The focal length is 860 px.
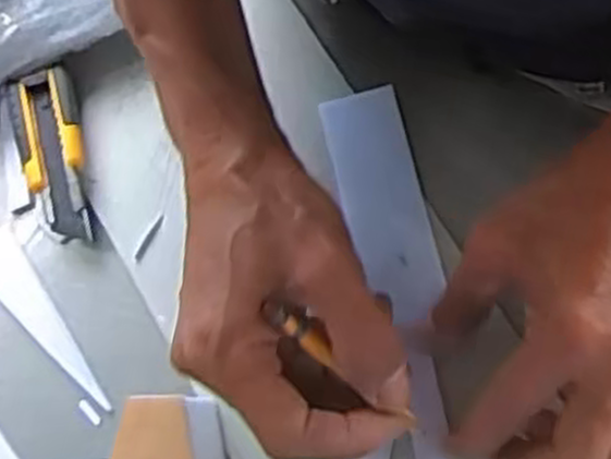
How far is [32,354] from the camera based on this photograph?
442 mm

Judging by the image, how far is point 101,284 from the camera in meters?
0.443

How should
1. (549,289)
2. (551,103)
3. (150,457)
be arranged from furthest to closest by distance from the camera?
(551,103), (150,457), (549,289)

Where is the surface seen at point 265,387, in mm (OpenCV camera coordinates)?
(-13, 56, 320)

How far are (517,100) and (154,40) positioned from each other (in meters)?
0.191

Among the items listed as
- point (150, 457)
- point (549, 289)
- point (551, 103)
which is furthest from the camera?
point (551, 103)

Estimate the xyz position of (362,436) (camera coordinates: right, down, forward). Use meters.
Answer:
(0.022, 0.077, 0.330)

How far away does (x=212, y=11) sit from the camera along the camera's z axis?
345mm

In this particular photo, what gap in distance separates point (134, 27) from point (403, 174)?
0.147 metres

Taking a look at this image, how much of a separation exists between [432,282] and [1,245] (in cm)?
21.3

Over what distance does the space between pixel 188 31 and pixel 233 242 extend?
0.084 meters

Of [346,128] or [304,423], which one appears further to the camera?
[346,128]

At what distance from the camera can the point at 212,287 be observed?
0.322m

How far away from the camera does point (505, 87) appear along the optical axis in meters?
0.435

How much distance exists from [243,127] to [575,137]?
180mm

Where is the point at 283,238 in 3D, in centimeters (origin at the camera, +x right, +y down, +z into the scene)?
(-0.7, 0.3, 31.9)

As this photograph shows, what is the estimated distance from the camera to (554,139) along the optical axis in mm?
425

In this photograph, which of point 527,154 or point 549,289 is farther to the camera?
point 527,154

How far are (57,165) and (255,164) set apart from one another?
0.150 m

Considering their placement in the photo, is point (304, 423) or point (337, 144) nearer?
point (304, 423)

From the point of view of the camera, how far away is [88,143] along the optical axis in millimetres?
451

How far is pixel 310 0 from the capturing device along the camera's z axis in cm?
45.9

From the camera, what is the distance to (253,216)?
323 mm
